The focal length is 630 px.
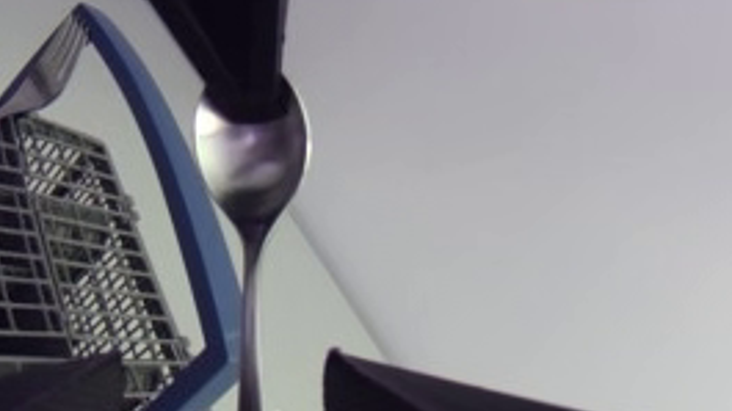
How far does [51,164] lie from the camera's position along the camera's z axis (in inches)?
13.00

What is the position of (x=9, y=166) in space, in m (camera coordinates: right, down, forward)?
(-0.189, -0.021, 0.297)

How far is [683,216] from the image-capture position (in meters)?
0.668

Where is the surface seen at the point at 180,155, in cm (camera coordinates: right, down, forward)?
(-7.3, -2.0, 24.1)

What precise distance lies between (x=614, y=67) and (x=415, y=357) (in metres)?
0.432

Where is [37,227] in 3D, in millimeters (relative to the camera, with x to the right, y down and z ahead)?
(-163, 11, 283)

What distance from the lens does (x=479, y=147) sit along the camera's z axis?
0.764m

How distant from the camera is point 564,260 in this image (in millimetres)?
722

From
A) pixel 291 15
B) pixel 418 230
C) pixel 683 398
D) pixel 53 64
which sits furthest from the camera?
pixel 291 15

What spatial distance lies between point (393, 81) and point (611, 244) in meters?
0.343

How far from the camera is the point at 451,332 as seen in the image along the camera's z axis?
0.770 metres

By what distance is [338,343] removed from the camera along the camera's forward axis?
2.343 feet

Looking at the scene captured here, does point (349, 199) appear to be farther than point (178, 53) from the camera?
No

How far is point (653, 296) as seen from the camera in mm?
680

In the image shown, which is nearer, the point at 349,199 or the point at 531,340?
the point at 531,340

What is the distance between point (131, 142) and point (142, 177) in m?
0.057

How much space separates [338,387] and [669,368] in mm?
675

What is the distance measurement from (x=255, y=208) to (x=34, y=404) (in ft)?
0.253

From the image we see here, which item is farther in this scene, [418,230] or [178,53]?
[178,53]

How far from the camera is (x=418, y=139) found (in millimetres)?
794

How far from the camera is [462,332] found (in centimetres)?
76.4

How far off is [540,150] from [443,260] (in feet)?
0.590

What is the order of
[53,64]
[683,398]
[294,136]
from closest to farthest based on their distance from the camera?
[294,136] → [53,64] → [683,398]
